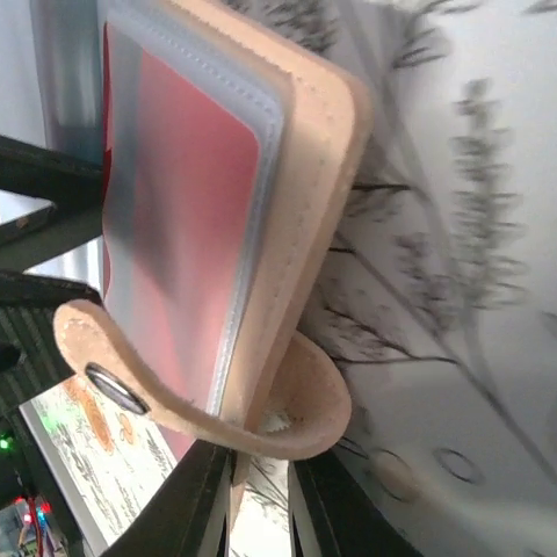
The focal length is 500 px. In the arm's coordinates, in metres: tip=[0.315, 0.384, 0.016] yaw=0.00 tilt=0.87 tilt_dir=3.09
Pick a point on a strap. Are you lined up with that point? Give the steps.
Strap: pixel (310, 395)
Spot straight below the gripper: (293, 443)
Offset right in the image ≈ 0.008 m
Offset up in the image ≈ 0.018 m
Image right, in the arm's axes = (cos(yaw), sin(yaw)) = (cos(0.00), sin(0.00)) = (1.000, 0.000)
Image up, in the arm's axes = (-sin(yaw), cos(yaw)) = (0.000, 1.000)
Move = offset right × image right + offset up × image up = 0.008 × (1.000, 0.000) + 0.018 × (0.000, 1.000) = (0.008, 0.018) m
Goal = tip + move = (0.315, 0.384) + (0.008, 0.018) = (0.323, 0.402) m
Length of the move = √(0.008² + 0.018²) = 0.01970 m
Lined up (within 0.02 m)? 0.01970 < 0.02, so yes
